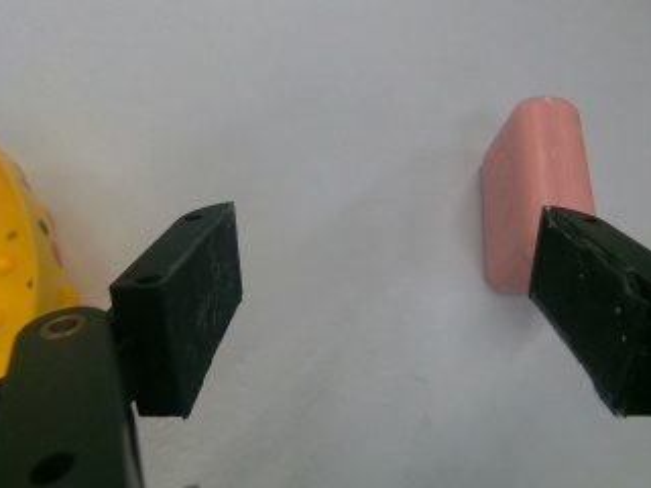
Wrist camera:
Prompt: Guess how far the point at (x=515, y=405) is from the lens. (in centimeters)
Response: 18.2 cm

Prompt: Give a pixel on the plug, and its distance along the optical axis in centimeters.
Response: I can't tell, because I don't see any plug.

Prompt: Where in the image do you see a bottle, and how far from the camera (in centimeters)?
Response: I'd need a view that shows the bottle, and this one doesn't.

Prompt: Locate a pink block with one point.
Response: (x=536, y=188)

